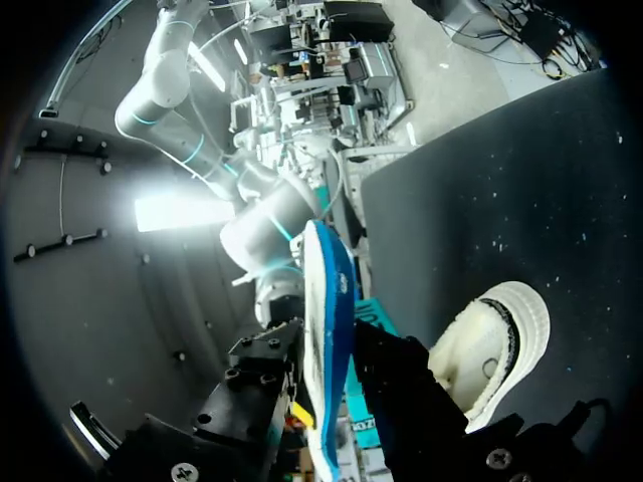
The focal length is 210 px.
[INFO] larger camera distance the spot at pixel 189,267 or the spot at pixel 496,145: The spot at pixel 189,267
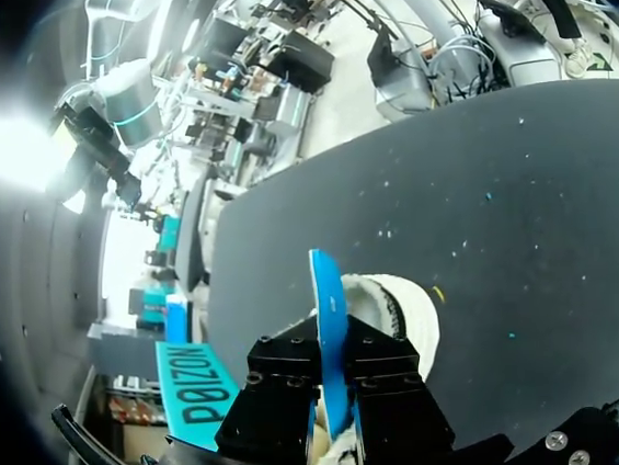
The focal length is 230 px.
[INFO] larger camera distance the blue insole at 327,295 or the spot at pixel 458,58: The spot at pixel 458,58
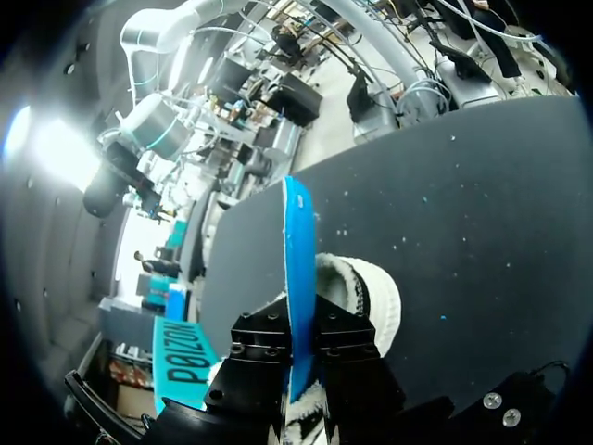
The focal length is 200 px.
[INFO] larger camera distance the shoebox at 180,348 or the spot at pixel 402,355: The shoebox at 180,348
